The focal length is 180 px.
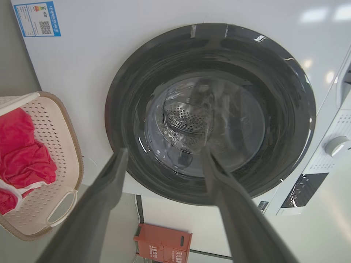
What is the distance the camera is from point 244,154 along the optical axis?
0.50m

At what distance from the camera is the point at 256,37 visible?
1.191 ft

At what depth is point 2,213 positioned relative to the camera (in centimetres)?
33.8

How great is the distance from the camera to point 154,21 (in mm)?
388

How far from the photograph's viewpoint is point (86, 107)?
1.685 ft

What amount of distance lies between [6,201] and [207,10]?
1.879ft

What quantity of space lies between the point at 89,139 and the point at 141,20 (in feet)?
1.25

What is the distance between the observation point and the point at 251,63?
1.246ft

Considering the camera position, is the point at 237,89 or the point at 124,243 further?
the point at 124,243

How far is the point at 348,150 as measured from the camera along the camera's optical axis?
0.48m

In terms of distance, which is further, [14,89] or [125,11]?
[14,89]

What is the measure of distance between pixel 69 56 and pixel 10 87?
17.7 centimetres

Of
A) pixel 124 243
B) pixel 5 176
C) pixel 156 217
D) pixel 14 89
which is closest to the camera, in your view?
pixel 5 176

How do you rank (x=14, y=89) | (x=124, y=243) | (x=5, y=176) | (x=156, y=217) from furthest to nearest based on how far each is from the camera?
(x=156, y=217)
(x=124, y=243)
(x=14, y=89)
(x=5, y=176)

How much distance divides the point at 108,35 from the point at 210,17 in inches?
9.03

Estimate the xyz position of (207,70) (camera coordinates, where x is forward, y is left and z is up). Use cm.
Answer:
(41.2, -7.0, 13.7)

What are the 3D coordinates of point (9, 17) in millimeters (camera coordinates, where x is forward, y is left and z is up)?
(418, 414, 288)

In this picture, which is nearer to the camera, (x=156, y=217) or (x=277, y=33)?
(x=277, y=33)

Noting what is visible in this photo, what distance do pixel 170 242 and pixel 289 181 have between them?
169.9 centimetres

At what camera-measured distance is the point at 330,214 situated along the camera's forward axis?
722 millimetres

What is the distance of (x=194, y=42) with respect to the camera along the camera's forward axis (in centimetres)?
37.5

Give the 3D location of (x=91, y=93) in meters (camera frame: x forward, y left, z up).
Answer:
(0.487, 0.231, 0.105)

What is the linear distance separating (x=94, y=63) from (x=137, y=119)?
175 mm
